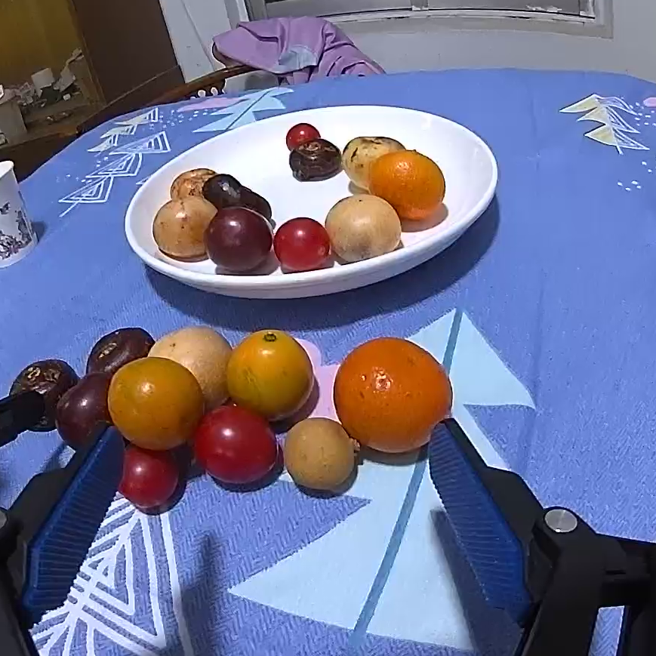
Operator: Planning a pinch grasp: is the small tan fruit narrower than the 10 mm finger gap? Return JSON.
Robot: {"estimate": false}
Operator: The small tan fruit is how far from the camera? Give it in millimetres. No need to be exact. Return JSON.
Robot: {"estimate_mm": 162}
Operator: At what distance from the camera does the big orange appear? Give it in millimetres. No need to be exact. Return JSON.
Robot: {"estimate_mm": 158}
